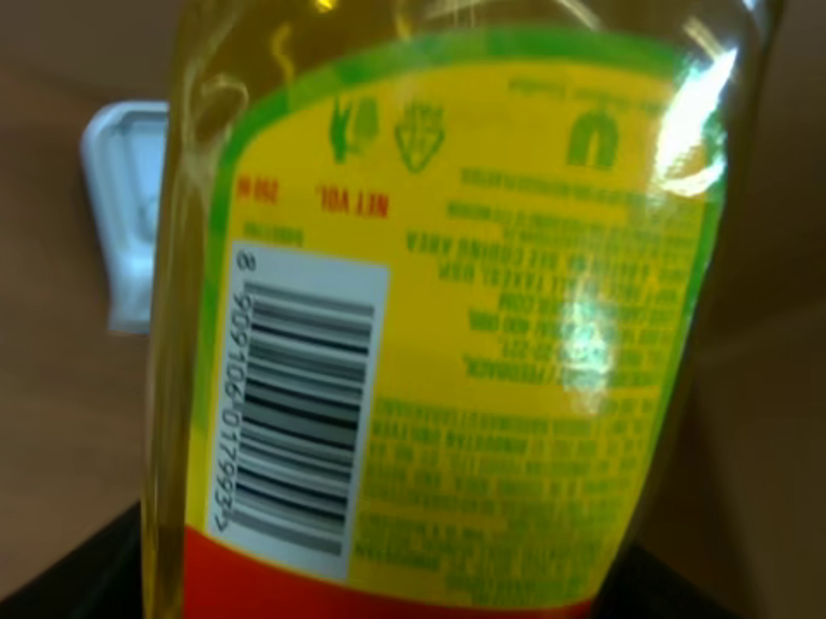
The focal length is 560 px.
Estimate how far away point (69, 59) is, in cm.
41.6
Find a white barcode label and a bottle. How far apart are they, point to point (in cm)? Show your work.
White barcode label: at (307, 298), depth ≈ 5.4 cm
Bottle: at (456, 160), depth ≈ 5.2 cm
Gap in the image plane ≈ 1.9 cm
Depth gap = 5.4 - 5.2 = 0.2 cm
Straight-line distance = √(gap in the image plane² + depth gap²) = √(1.9² + 0.2²) = 1.9 cm
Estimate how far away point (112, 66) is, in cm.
42.0
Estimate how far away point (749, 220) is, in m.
0.530
